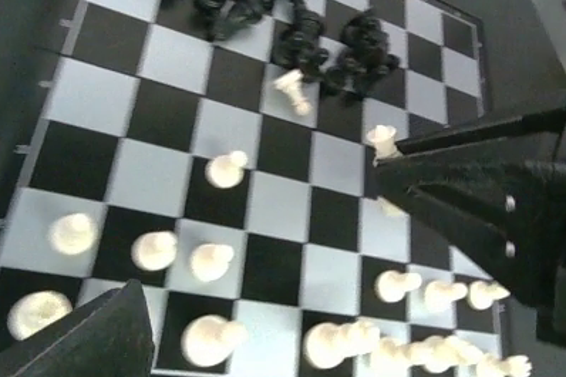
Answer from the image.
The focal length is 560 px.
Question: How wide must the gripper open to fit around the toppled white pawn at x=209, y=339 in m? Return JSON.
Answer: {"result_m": 0.021}

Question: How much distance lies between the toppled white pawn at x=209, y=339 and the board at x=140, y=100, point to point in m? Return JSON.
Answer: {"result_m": 0.113}

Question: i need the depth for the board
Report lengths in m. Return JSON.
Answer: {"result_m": 0.261}

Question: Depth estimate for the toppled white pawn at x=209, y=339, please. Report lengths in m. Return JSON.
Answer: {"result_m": 0.229}

